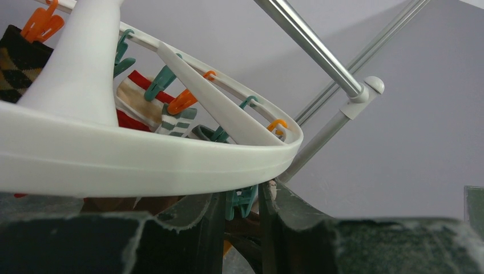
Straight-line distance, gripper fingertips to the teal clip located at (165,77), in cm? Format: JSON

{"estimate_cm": 22.9}

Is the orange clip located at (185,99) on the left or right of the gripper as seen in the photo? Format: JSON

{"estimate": "left"}

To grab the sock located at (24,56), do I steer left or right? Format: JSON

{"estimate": "left"}

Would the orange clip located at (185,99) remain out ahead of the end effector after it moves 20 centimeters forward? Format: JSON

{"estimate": false}

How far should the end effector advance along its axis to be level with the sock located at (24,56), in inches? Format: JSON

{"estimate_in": 7.2}

